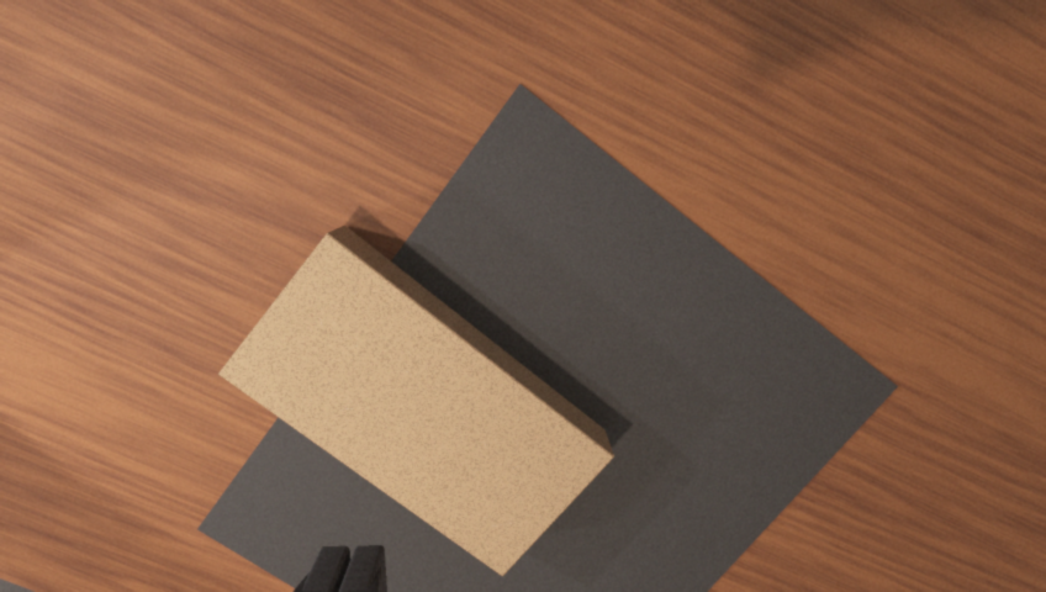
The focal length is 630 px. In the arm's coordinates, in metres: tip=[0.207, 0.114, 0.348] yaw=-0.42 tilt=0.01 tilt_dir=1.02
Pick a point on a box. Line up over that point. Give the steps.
Box: at (418, 401)
Where the gripper would land: (466, 269)
Gap right in the image: about -0.028 m
Gap up in the image: about -0.073 m
Image right, in the arm's axes = (cos(yaw), sin(yaw)) = (cos(-0.42), sin(-0.42)) = (0.913, -0.408)
Image up, in the arm's axes = (-sin(yaw), cos(yaw)) = (0.408, 0.913)
Move = gap right * image right + gap up * image up = -0.028 * (0.913, -0.408) + (-0.073) * (0.408, 0.913) = (-0.055, -0.055) m
Target = tip + move = (0.207, 0.114) + (-0.055, -0.055) = (0.152, 0.059) m
Length of the move = sqrt((-0.055)^2 + (-0.055)^2) = 0.078 m
Lined up to begin with (within 0.02 m)? 0.078 >= 0.02, so no
